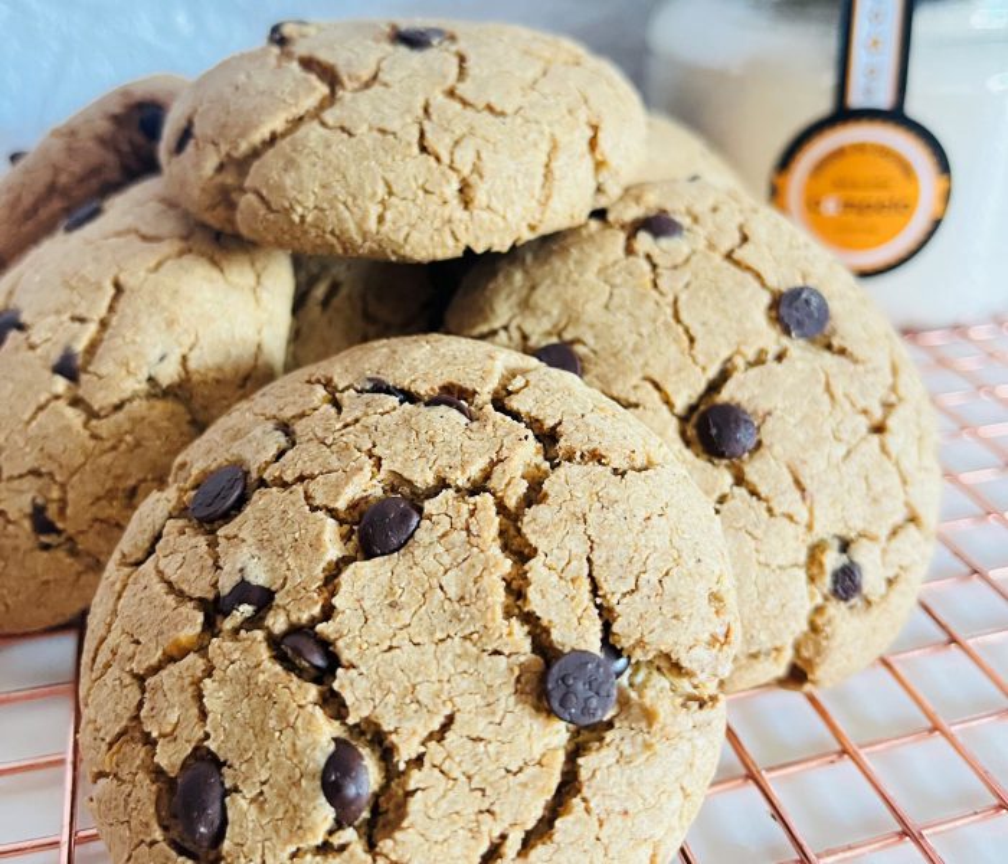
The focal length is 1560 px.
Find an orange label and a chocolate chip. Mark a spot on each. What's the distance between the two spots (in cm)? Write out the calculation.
Orange label: pixel (866, 189), depth ~ 29.8 cm
Chocolate chip: pixel (200, 807), depth ~ 17.4 cm
Offset in the image plane ~ 13.6 cm
Depth offset = 29.8 - 17.4 = 12.4 cm
Total distance = sqrt(offset in the image plane**2 + depth offset**2) = sqrt(13.6**2 + 12.4**2) = 18.4 cm
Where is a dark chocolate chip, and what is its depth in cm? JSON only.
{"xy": [346, 782], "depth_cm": 17.2}
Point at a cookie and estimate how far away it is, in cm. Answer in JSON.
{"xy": [409, 630], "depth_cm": 18.0}
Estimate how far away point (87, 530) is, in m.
0.220
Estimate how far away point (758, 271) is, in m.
0.228
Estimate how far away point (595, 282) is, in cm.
22.7
